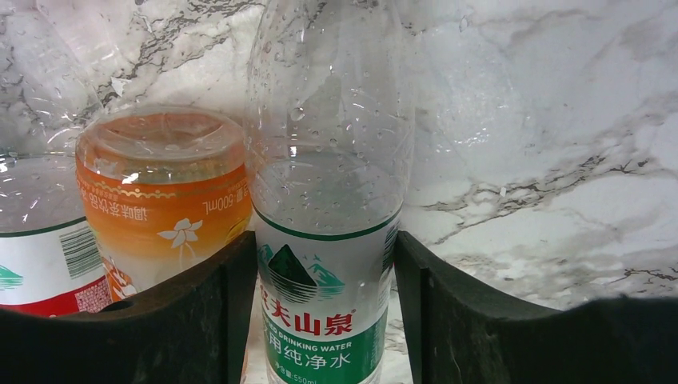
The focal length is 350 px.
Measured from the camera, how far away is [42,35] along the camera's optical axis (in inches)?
6.02

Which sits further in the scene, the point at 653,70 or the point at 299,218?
the point at 653,70

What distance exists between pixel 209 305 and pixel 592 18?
16.3 centimetres

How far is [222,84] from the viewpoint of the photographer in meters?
0.16

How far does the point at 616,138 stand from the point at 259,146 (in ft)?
0.52

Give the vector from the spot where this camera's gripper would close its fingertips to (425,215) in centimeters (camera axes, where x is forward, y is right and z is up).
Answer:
(3.1, 5.0, 0.7)

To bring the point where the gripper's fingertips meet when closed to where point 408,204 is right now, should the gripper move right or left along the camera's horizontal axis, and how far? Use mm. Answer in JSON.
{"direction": "right", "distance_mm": 41}

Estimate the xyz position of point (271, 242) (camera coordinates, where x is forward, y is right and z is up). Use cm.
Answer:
(11.9, -2.4, -1.7)

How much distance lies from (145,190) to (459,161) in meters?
0.13

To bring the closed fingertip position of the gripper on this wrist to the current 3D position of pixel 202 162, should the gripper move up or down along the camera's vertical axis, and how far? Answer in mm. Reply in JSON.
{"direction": "up", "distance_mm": 30}

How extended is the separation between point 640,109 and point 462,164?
0.07m

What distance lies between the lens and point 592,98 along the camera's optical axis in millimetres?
144

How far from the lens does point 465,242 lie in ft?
0.61

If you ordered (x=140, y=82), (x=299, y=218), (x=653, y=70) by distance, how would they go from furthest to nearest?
(x=140, y=82) → (x=653, y=70) → (x=299, y=218)

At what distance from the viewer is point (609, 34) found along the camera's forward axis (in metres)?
0.13

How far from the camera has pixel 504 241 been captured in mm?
183

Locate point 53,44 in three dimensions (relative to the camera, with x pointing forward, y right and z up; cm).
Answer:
(15.4, -13.0, 6.8)

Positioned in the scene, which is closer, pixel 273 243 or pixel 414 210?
pixel 273 243

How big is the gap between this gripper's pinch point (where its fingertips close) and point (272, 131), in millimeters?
55

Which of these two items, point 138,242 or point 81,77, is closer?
point 138,242

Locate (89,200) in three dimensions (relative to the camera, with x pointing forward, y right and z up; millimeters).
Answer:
(115, -85, -2)

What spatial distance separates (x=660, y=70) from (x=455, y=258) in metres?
0.12

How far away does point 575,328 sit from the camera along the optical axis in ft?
0.11

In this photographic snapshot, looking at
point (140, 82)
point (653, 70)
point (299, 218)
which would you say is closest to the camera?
point (299, 218)

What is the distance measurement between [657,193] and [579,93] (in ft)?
0.22

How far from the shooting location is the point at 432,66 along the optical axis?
0.473 feet

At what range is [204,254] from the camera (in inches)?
5.04
